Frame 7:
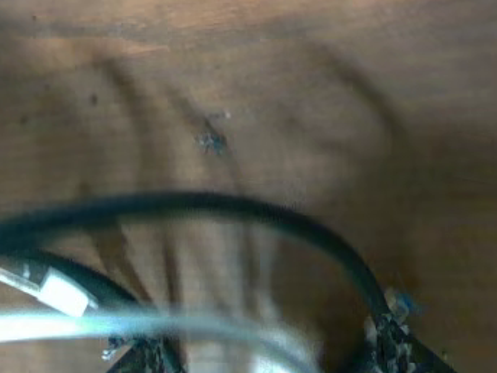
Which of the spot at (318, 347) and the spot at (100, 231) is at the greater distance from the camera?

spot at (100, 231)

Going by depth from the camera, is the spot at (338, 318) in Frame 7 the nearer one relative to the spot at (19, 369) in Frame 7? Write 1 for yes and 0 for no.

1

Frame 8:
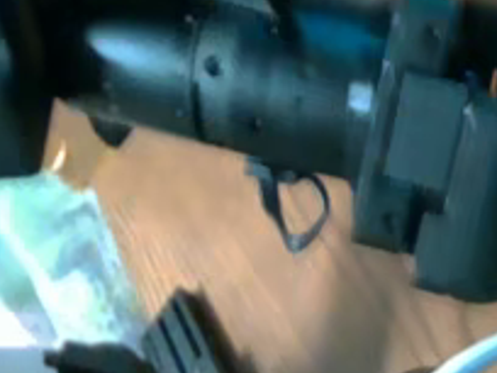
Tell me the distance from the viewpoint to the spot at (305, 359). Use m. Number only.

0.552

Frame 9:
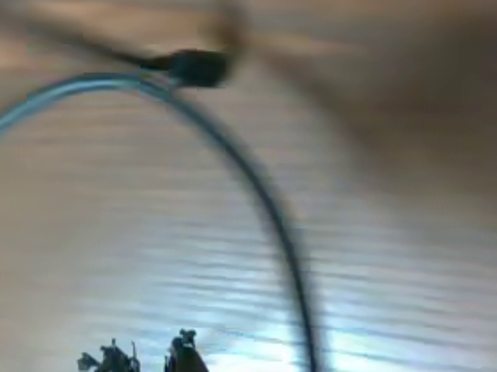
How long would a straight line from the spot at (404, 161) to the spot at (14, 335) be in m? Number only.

0.144

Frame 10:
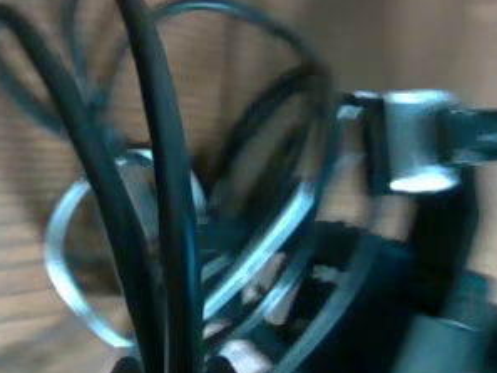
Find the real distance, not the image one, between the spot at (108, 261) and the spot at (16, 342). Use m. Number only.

0.046

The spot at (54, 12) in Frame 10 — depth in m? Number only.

0.163

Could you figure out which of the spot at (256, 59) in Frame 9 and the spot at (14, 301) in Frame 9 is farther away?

spot at (14, 301) in Frame 9

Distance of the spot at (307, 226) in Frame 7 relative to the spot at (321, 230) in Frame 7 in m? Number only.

0.004

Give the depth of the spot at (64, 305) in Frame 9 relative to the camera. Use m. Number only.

0.194

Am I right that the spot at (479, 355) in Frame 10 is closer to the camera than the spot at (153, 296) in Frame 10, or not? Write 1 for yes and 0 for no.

0

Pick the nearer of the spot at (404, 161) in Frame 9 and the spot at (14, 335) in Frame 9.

spot at (404, 161) in Frame 9

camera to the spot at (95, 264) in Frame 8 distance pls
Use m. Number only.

1.063

